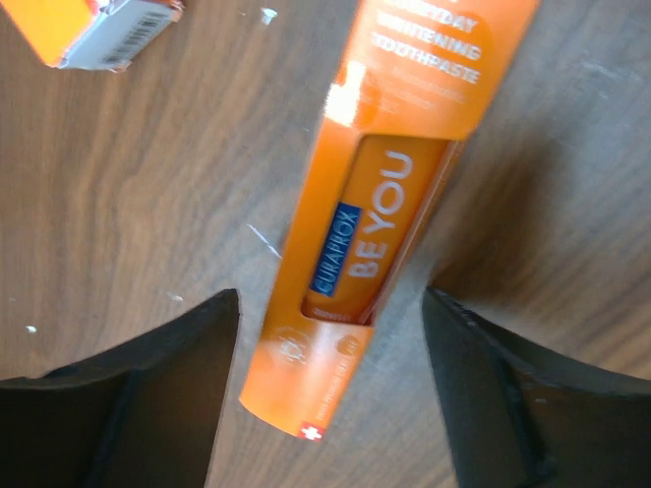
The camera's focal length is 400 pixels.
greater camera distance (point (206,117), point (363,402))	point (363,402)
which farther point (501,321) vs point (103,230)	point (103,230)
more distant: point (315,348) or point (19,333)	point (19,333)
point (578,263) depth (cm)	12.9
point (578,263) → point (19,333) length (cm)	30.5
